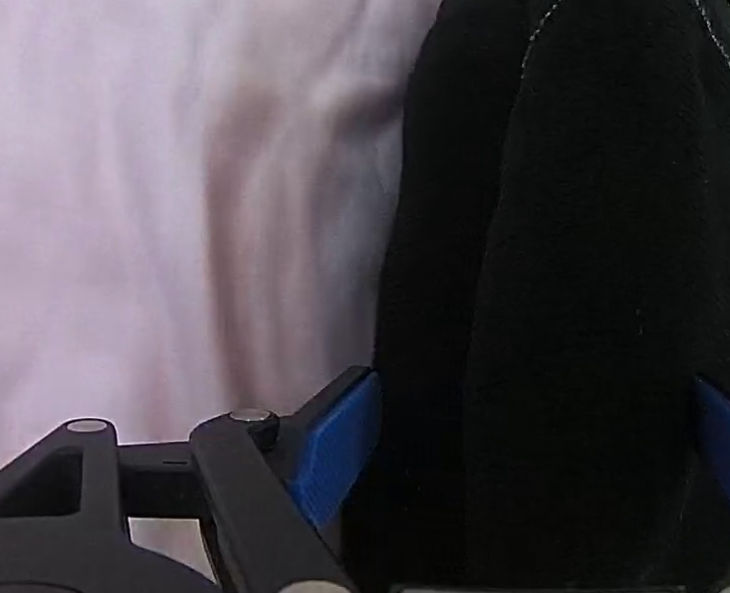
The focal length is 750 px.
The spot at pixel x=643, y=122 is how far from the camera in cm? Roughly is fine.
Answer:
~14 centimeters
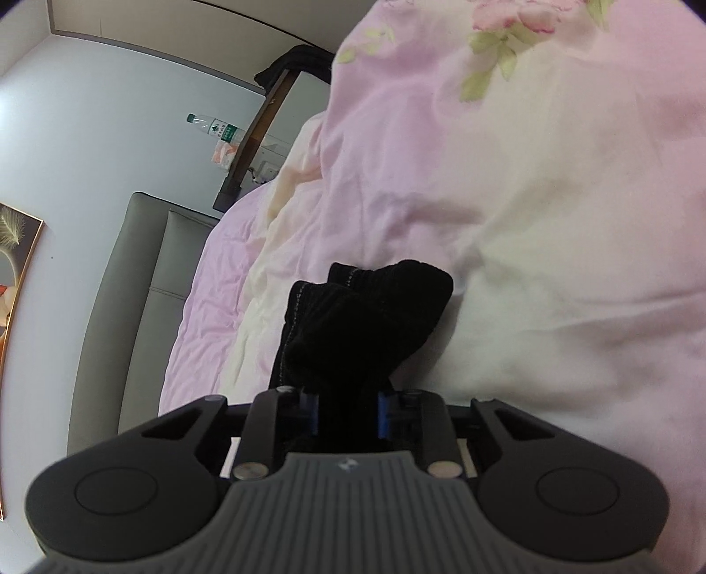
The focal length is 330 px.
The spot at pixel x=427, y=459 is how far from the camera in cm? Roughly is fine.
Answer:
~6 centimeters
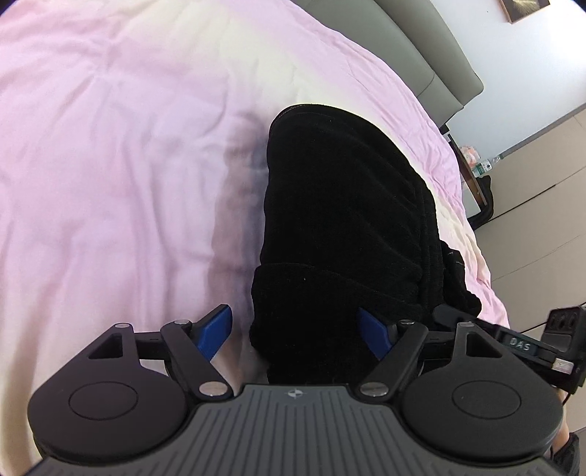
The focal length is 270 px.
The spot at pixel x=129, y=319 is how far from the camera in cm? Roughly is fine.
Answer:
~11 centimeters
